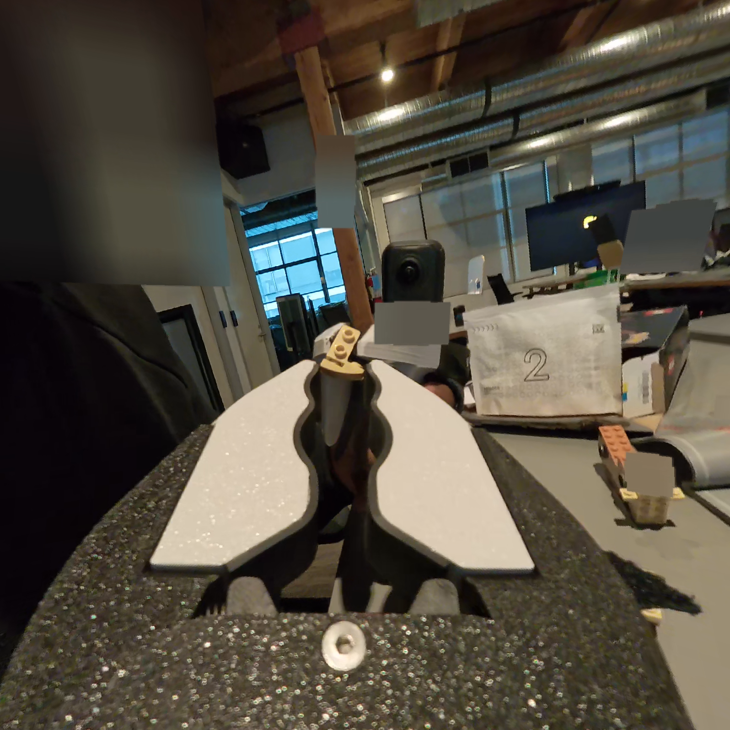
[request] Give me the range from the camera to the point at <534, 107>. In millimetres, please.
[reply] 4843
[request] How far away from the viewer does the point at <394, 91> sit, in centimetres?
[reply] 445.8
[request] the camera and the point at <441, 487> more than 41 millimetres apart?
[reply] yes
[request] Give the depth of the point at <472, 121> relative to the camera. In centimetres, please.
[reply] 486.3
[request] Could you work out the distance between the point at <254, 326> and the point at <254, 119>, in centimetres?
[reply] 226.4
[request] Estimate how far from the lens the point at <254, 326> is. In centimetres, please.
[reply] 426.3
